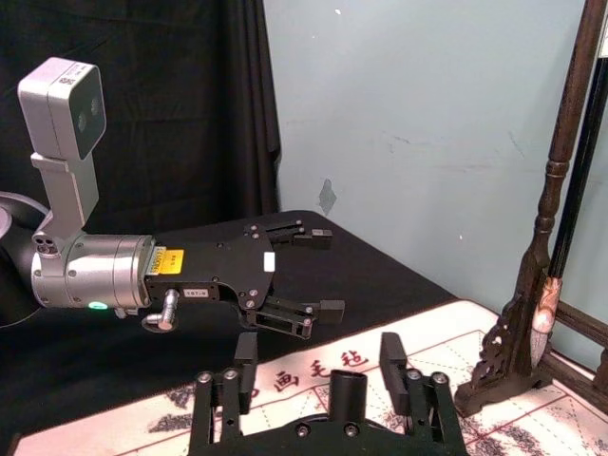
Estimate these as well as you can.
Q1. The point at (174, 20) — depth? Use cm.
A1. 77.6 centimeters

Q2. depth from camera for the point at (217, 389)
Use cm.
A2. 13.5 centimeters

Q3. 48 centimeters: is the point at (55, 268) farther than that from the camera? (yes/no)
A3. no

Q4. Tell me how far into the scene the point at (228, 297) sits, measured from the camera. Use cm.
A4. 29.0 centimeters

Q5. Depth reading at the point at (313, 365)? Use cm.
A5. 37.4 centimeters

